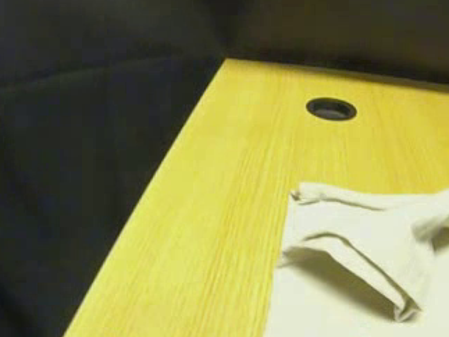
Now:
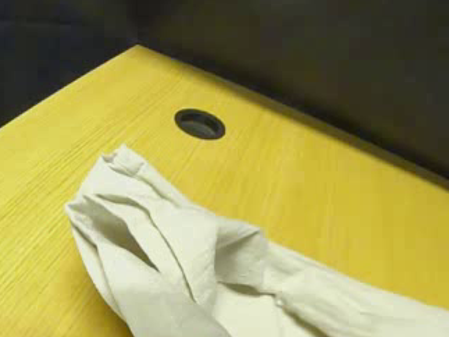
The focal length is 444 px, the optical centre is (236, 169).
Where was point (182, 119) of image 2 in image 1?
[314, 109]
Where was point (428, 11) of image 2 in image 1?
out of view
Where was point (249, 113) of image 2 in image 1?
[362, 89]
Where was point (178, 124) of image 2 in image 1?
[314, 114]
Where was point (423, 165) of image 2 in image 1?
out of view
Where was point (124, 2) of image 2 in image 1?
[207, 19]
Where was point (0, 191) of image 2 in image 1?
[213, 210]
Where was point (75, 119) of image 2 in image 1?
[230, 132]
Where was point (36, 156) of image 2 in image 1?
[222, 172]
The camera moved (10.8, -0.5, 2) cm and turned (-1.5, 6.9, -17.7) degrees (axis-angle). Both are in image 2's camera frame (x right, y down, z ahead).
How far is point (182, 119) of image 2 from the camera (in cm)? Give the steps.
Match in image 1: (314, 109)
Lens distortion: too large to triangulate
Estimated depth ≈ 45.2 cm
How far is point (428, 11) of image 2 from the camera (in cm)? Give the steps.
Match in image 1: out of view, so can't triangulate
Estimated depth ≈ 40.9 cm
